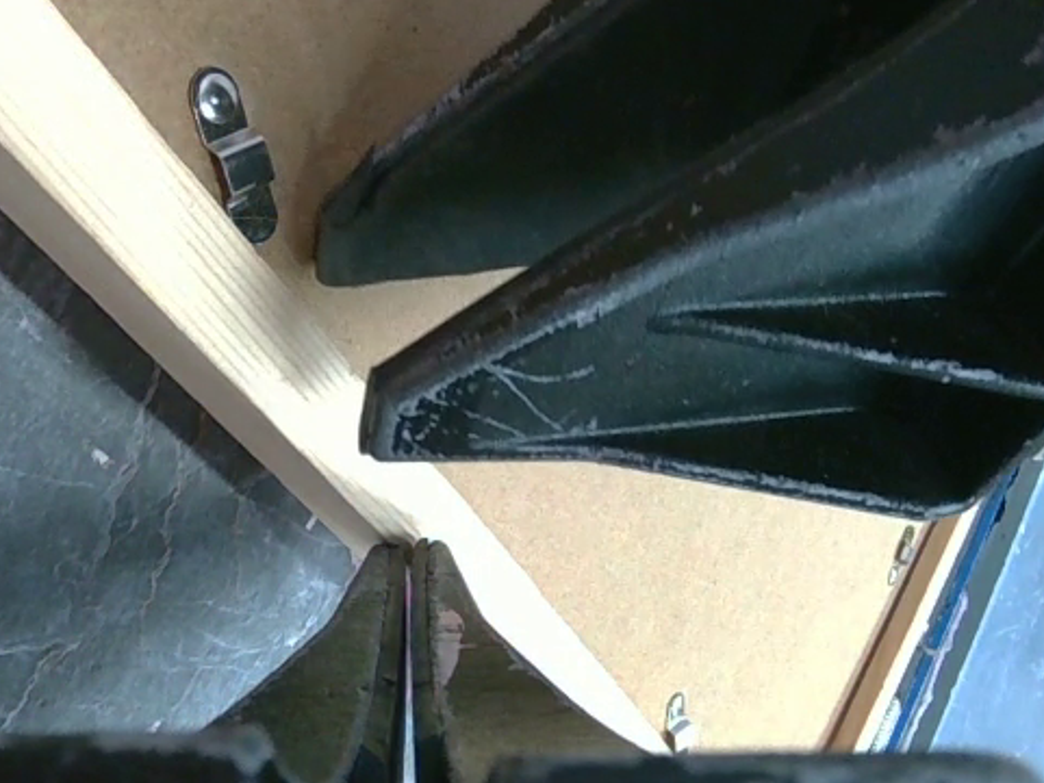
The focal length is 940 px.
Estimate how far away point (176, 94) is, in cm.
11.5
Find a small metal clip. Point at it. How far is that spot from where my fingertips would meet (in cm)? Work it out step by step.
Where the fingertips would meet: at (406, 561), depth ~ 14.9 cm
Small metal clip: at (239, 152), depth ~ 12.1 cm
Ahead = object depth - fingertip depth = 12.1 - 14.9 = -2.8 cm
Right of the fingertips ~ -2.1 cm
Down from the fingertips ~ -5.6 cm
Straight-line distance = sqrt(ahead**2 + right**2 + down**2) = sqrt((-2.8)**2 + (-2.1)**2 + (-5.6)**2) = 6.6 cm
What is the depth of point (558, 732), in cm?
7.6
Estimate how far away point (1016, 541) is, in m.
0.491
